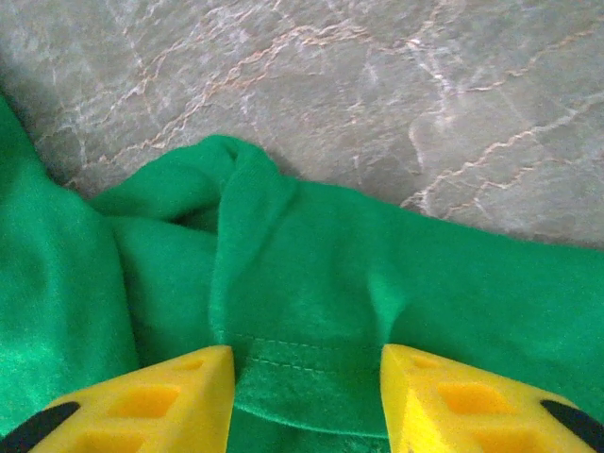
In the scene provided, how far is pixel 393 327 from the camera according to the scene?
9.2 cm

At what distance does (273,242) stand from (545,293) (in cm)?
7.0

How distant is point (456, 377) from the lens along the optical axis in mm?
71

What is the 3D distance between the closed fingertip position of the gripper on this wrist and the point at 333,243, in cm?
3.1

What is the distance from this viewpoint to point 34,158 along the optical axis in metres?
0.12

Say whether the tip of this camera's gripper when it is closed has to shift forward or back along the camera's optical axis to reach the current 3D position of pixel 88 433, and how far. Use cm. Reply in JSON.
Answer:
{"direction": "back", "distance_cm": 3.7}

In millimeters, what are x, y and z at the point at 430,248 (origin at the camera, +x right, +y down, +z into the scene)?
(33, 7, 98)

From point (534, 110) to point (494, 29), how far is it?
25 millimetres

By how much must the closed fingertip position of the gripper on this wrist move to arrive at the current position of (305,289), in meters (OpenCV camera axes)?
(-0.001, -0.018, 0.000)

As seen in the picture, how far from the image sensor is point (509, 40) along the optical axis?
101mm

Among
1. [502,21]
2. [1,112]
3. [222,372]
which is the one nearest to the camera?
[222,372]

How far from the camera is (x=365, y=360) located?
0.301ft

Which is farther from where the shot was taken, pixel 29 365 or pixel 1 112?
pixel 1 112

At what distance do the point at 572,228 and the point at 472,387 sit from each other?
0.201 feet

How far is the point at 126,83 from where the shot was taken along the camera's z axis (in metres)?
0.12

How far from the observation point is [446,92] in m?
0.10

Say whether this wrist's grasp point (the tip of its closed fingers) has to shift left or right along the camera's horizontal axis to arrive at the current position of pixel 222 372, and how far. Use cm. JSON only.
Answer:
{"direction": "left", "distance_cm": 1.9}

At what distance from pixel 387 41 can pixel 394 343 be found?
0.08 meters

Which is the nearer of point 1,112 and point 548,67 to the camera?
point 548,67

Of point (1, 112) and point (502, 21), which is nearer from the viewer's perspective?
point (502, 21)

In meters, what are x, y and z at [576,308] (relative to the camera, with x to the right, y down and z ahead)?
(0.066, 0.021, 0.090)

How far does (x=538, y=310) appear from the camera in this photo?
91mm

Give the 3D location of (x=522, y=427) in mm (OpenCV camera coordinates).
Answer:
(34, 32, 57)

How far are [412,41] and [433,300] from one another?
7.3cm

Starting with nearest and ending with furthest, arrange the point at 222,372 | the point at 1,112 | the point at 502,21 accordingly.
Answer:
the point at 222,372, the point at 502,21, the point at 1,112

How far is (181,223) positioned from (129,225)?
0.01 m

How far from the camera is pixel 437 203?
0.11 metres
